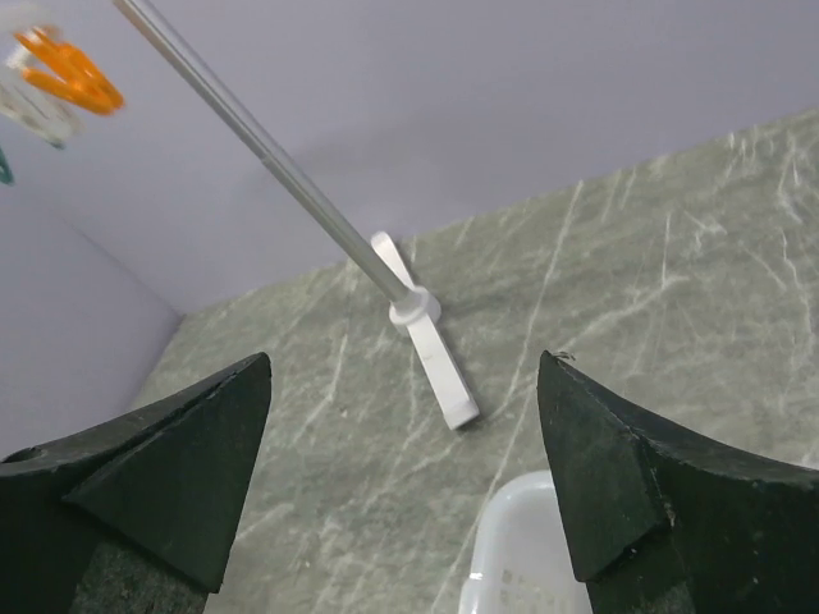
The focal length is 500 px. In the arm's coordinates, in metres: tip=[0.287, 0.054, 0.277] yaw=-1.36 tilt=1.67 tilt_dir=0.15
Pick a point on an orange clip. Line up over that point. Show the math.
Orange clip: at (71, 70)
Where the gripper would land: (641, 611)
Error right in the picture: about -0.251 m
Error up in the picture: about 0.324 m
Picture right, in the arm's axes = (cos(yaw), sin(yaw)) = (cos(-1.36), sin(-1.36)) = (0.209, -0.978)
Picture up, in the arm's axes = (-sin(yaw), cos(yaw)) = (0.978, 0.209)
Move = error right * picture right + error up * picture up = -0.251 * (0.209, -0.978) + 0.324 * (0.978, 0.209) = (0.264, 0.313) m
Goal = tip + move = (0.287, 0.054) + (0.264, 0.313) = (0.551, 0.367) m
Distance to move = sqrt(0.264^2 + 0.313^2) = 0.409 m
Lined up before the move (within 0.02 m)? 0.409 >= 0.02, so no
